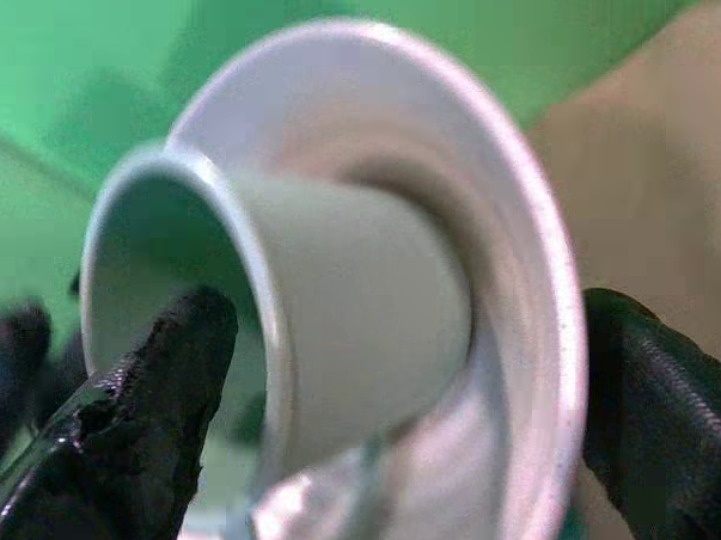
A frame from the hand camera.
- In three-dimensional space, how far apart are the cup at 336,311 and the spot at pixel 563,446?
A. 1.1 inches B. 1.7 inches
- B
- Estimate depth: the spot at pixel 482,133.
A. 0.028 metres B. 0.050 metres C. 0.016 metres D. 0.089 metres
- D
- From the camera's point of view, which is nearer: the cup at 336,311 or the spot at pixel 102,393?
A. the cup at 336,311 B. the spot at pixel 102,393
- B
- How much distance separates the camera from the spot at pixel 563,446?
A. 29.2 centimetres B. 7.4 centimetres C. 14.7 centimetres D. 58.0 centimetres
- B
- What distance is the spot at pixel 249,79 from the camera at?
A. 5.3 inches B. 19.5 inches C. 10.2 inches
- A
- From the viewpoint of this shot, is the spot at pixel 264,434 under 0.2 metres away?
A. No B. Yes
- B
